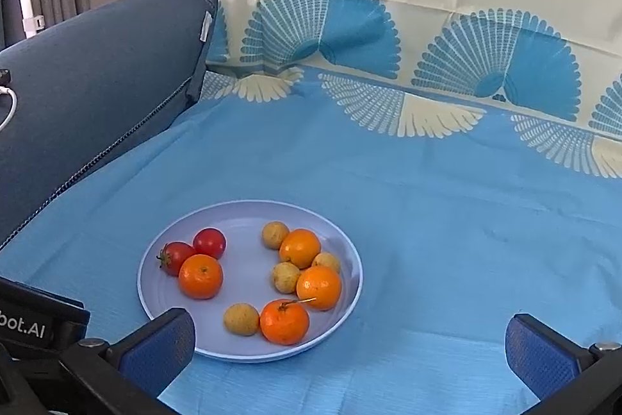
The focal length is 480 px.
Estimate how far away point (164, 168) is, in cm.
54.1
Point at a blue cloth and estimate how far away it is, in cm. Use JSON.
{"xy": [468, 228], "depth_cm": 50.7}
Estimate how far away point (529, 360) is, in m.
0.113
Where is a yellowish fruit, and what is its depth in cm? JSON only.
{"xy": [272, 233], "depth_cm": 44.8}
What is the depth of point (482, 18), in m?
0.679
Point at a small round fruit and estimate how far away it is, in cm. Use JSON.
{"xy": [201, 277], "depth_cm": 38.4}
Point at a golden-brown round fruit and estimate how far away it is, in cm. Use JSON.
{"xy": [240, 317], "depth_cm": 36.2}
